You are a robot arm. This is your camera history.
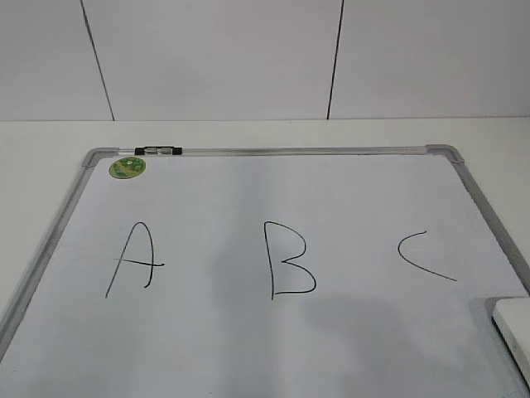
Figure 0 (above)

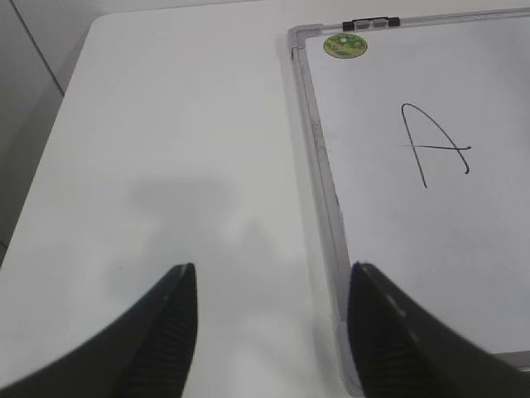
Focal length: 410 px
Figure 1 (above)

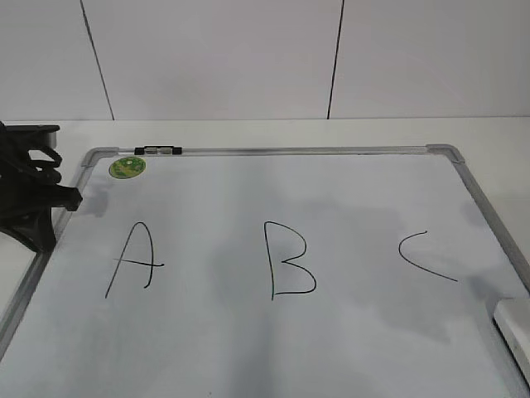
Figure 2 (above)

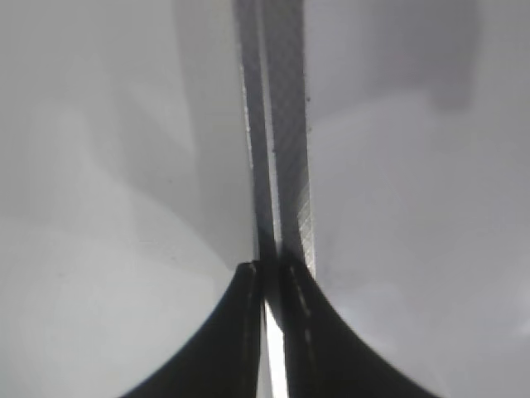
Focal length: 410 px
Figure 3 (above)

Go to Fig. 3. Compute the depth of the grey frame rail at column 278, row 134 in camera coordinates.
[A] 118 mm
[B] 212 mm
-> [A] 118 mm
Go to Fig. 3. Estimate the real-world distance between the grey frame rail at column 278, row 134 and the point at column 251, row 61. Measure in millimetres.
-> 21 mm
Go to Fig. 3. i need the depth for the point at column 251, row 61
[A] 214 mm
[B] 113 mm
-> [B] 113 mm
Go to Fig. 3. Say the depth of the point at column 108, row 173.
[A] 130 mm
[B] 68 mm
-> [A] 130 mm
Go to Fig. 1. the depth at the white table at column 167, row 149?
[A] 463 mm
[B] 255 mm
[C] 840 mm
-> [A] 463 mm
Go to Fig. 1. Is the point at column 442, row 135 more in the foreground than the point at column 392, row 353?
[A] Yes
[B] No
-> [B] No
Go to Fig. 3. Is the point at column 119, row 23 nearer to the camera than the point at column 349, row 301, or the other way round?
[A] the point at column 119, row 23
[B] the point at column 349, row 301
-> [A] the point at column 119, row 23
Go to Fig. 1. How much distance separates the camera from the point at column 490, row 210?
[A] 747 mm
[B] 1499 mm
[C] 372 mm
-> [C] 372 mm
